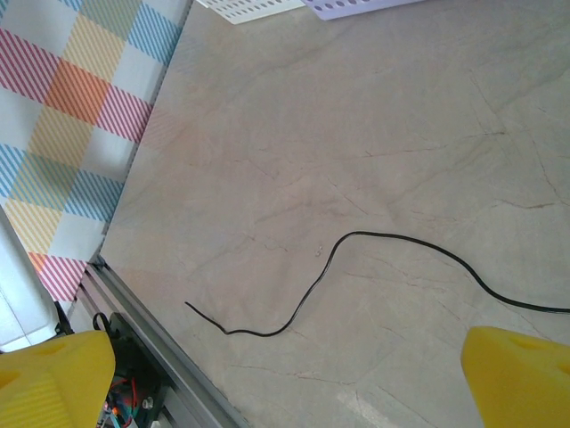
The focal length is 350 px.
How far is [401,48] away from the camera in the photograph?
0.298 m

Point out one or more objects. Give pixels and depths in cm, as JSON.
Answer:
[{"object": "beige table", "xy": [356, 107], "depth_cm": 31.6}]

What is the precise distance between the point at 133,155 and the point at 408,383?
0.678 metres

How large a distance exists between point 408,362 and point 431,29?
25.6cm

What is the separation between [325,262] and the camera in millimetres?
294

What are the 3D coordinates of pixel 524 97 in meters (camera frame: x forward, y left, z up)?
(0.220, -0.154, 0.075)

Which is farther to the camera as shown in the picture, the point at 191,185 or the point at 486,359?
the point at 191,185

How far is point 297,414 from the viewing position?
27.3 cm

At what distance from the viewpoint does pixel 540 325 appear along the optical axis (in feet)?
0.606

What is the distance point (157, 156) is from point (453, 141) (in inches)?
19.42

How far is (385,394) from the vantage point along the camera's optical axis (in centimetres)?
23.1

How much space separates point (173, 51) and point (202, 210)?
0.462 meters

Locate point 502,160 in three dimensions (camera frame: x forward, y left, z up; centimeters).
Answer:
(21.9, -14.0, 3.4)

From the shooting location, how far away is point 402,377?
22.6cm

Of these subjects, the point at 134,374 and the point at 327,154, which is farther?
the point at 134,374

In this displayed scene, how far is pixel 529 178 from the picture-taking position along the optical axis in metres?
0.206

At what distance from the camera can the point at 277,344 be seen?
30.7 centimetres
